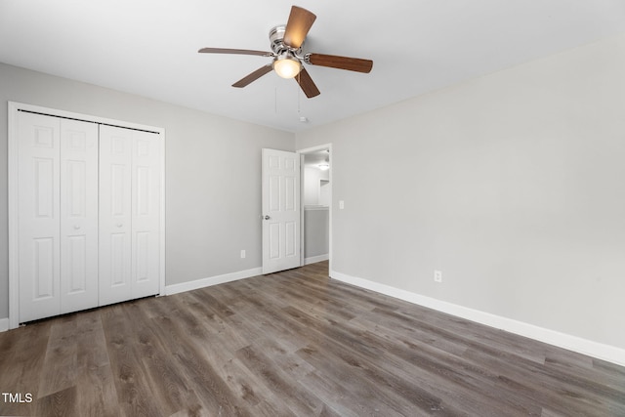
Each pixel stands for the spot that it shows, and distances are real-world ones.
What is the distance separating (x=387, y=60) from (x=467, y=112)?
1069 millimetres

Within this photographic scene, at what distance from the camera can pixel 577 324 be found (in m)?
2.06

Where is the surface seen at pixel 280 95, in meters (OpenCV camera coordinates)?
(-0.38, -1.35, 3.02)

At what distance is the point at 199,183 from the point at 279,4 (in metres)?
2.56

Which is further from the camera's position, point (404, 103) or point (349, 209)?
point (349, 209)

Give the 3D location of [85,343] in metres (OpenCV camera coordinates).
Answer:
(-1.94, 1.15, 2.16)

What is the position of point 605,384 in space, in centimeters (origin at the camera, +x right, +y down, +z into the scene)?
(196, 118, 169)

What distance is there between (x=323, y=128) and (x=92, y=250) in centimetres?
347

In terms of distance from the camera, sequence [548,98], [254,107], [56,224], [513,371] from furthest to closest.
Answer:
[254,107] > [56,224] > [548,98] > [513,371]

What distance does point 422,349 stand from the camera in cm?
209

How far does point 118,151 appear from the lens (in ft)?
9.72

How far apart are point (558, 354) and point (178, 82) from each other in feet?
14.1

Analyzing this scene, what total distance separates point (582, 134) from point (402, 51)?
160 cm

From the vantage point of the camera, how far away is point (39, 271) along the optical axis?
8.32 feet

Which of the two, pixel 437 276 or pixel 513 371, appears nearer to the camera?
pixel 513 371

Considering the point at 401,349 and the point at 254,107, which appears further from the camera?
the point at 254,107

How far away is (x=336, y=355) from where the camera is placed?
2.00 metres

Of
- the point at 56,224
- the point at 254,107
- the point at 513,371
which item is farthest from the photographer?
the point at 254,107

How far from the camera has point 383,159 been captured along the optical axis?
11.1 ft

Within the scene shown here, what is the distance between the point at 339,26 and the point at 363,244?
8.61ft

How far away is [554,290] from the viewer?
2.17 meters

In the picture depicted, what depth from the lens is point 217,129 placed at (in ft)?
12.2

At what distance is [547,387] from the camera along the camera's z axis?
1.67m
